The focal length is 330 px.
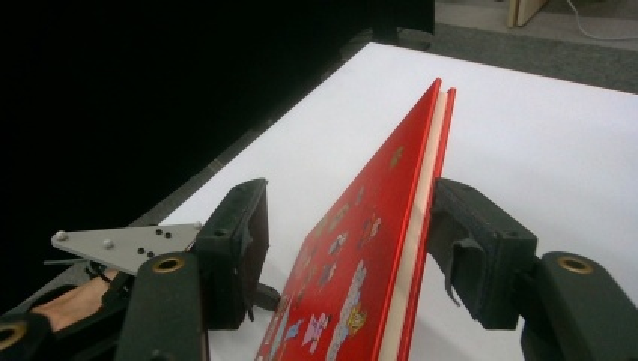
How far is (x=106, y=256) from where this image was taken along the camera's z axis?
0.699 ft

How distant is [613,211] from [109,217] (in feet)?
4.604

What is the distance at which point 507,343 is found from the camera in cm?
24.4

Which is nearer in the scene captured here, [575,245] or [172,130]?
[575,245]

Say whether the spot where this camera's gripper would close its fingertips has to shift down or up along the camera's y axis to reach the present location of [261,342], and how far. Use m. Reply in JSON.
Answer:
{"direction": "down", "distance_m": 0.145}

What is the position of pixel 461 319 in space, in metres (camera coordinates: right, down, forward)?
(0.115, 0.113, 0.263)

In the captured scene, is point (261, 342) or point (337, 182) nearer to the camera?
point (261, 342)

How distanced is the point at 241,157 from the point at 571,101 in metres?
0.416

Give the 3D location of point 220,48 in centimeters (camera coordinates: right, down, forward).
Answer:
(-35.0, -47.1, 116.4)

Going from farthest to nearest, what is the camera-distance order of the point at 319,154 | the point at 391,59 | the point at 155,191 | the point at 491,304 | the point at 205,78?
the point at 155,191 → the point at 205,78 → the point at 391,59 → the point at 319,154 → the point at 491,304

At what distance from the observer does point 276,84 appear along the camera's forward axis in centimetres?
140.5

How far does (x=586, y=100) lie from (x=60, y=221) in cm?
142.9

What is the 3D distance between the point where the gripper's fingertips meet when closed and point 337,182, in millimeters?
283

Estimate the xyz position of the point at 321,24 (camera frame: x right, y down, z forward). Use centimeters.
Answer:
(1.2, -66.4, 138.9)

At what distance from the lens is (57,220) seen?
1113mm

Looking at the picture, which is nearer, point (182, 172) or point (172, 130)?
point (172, 130)

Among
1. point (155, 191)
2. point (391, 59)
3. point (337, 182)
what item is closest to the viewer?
point (337, 182)

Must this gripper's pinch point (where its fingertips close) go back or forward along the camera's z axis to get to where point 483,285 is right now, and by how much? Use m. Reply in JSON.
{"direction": "back", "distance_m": 0.041}

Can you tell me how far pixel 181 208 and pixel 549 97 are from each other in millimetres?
484

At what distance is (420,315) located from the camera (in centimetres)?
27.5

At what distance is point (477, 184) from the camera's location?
33.3cm

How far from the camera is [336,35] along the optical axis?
1.466 meters

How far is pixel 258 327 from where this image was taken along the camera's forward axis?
315mm

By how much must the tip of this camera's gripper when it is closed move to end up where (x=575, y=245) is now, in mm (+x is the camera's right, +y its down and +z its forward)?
(205, 48, 157)

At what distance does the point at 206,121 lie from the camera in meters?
1.271

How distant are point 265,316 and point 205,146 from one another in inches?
43.95

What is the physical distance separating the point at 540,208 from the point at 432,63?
0.876ft
